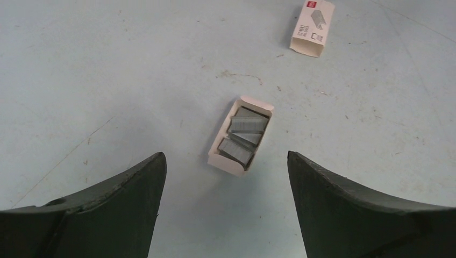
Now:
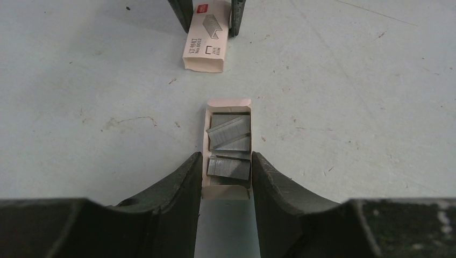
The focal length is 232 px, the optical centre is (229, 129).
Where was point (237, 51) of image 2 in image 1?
[336, 46]
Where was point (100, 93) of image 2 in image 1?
[219, 49]
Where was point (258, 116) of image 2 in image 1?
[345, 99]
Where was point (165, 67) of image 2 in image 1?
[275, 44]
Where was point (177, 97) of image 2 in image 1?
[282, 68]
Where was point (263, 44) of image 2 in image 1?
[359, 47]
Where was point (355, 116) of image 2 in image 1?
[426, 120]
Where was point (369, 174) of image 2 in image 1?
[428, 165]
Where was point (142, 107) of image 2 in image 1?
[252, 69]
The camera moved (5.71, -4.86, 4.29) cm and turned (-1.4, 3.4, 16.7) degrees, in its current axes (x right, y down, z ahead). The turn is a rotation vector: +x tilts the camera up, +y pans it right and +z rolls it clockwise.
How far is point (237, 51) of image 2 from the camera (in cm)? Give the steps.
Same point in image 1: (336, 46)
Lens distortion: small
Without the rotation = (336, 46) rotated by (1.4, -3.4, -16.7) degrees = (292, 16)
Parallax in x = 292 - 237 = 55 px
Pixels from centre = 292 - 229 = 63 px
Depth = (focal length · move right - pixels from centre · move ahead) / parallax = (232 · 5.71 - 63 · 4.29) / 55 = (1324.72 - 270.27) / 55 = 1054.45 / 55 = 19.2 cm
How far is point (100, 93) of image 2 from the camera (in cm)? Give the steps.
Same point in image 1: (219, 49)
Lens distortion: small
Without the rotation = (219, 49) rotated by (1.4, -3.4, -16.7) degrees = (181, 50)
Parallax in x = 181 - 100 = 81 px
Pixels from centre = 181 - 229 = -48 px
Depth = (focal length · move right - pixels from centre · move ahead) / parallax = (232 · 5.71 - (-48) · 4.29) / 81 = (1324.72 - (-205.92)) / 81 = 1530.64 / 81 = 18.9 cm
